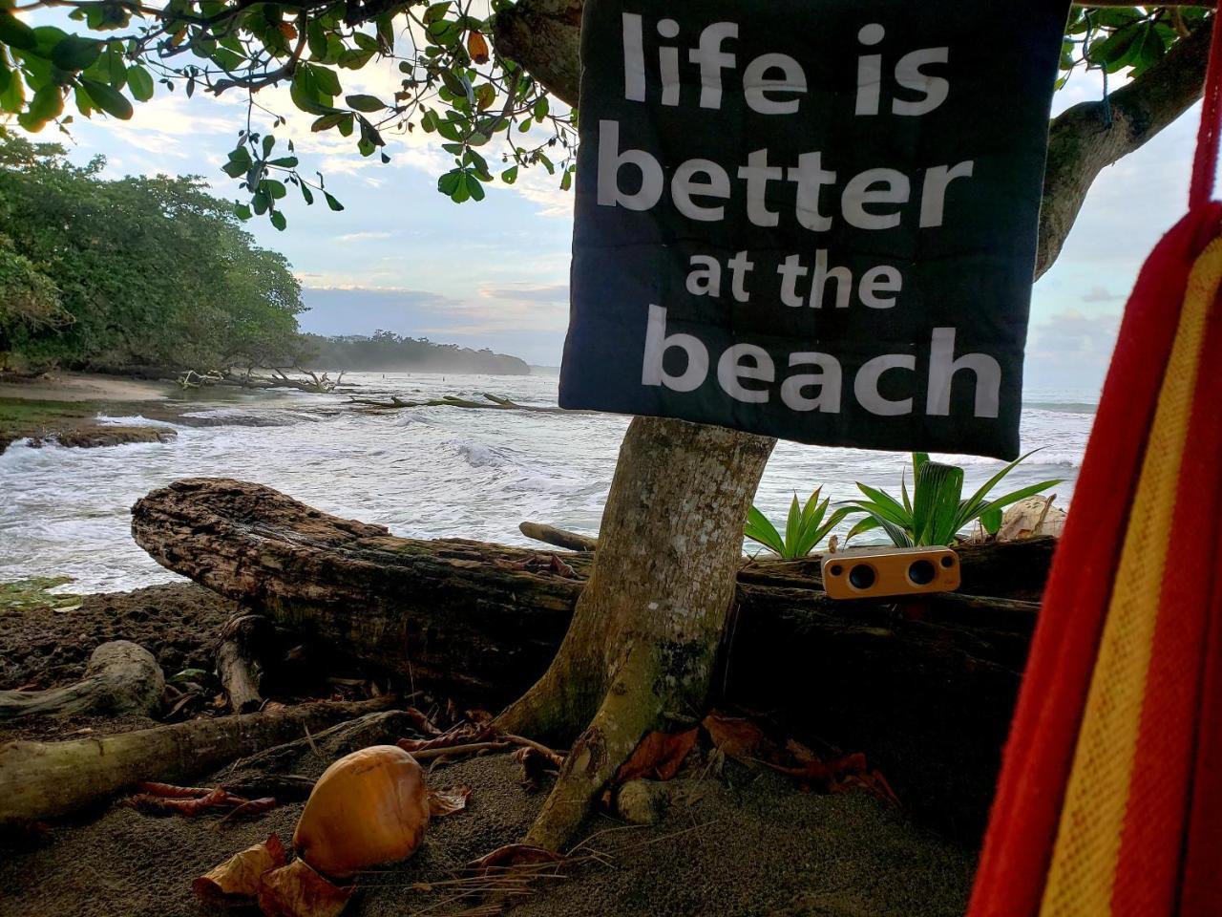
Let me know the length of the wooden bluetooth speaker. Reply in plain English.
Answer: I'd guess 0.9 feet.
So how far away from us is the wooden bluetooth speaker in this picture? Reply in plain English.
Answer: Maybe 5.0 feet.
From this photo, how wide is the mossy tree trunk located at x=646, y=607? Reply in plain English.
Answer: About 1.0 feet, judging by the image.
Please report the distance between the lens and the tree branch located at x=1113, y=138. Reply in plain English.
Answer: I'd say 5.5 feet.
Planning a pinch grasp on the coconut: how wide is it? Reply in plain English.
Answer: Best guess: 0.6 feet.
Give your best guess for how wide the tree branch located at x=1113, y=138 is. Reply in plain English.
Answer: Around 0.5 feet across.
